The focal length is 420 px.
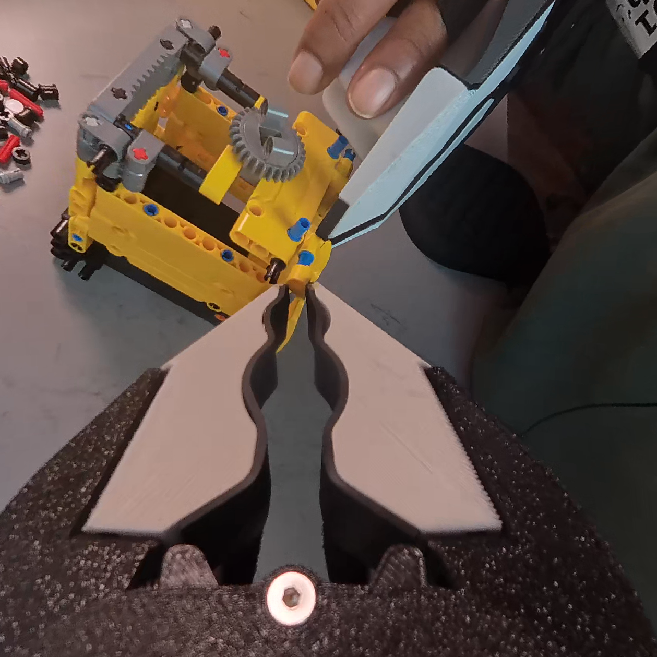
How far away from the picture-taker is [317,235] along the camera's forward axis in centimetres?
15.6

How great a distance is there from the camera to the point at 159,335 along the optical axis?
21.1 cm

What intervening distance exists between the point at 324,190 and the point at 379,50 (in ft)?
0.164

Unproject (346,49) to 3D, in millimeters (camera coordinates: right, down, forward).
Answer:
(5, -94, 143)

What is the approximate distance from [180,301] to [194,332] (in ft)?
0.060

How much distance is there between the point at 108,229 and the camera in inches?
6.41

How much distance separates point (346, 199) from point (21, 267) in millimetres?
154

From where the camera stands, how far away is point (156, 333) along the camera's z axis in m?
0.211

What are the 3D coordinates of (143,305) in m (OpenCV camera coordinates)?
(-0.097, -0.013, 0.211)

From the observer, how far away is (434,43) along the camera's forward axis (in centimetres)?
13.9

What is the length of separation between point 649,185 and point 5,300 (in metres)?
0.393

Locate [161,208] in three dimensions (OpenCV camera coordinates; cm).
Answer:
(-6.3, -4.5, 15.3)

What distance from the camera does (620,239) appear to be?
297 millimetres

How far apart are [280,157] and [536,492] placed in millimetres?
131

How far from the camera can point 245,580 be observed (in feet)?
0.645

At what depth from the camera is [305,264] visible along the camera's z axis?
0.494 ft

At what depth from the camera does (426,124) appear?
139mm
